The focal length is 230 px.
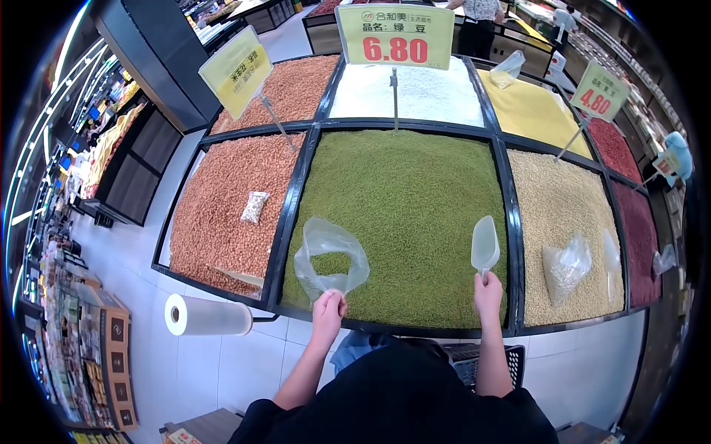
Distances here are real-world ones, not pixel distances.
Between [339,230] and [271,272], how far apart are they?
0.321 metres

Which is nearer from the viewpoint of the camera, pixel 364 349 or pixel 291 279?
pixel 364 349

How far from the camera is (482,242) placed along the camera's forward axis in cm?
57.5

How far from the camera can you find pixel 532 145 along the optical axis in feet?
2.369

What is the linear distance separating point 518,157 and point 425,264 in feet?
2.161

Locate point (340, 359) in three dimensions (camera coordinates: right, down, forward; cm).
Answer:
(-4.3, 40.4, 62.9)

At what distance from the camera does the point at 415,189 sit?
2.112ft

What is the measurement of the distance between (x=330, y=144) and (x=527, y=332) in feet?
3.308

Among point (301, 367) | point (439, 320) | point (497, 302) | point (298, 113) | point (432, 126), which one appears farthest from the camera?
point (298, 113)

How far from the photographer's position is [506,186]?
26.82 inches

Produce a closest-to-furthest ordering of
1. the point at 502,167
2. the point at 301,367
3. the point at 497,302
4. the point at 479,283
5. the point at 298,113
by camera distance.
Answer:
1. the point at 301,367
2. the point at 497,302
3. the point at 479,283
4. the point at 502,167
5. the point at 298,113

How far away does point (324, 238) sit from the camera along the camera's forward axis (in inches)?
23.24

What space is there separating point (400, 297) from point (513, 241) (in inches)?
16.49

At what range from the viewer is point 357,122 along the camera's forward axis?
893mm

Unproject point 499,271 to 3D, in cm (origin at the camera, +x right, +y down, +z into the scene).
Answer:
(46.9, 13.4, 62.1)

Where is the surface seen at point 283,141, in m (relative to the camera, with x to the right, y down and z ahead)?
(-0.316, -0.396, 0.928)

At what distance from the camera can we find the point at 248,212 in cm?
78.6

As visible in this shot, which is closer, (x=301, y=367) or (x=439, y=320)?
(x=301, y=367)

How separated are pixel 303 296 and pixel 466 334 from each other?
1.726 feet

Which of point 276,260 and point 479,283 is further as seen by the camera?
point 276,260

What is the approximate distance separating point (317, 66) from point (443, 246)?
4.082ft

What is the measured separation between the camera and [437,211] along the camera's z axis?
657 millimetres

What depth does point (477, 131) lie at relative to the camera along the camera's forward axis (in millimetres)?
802
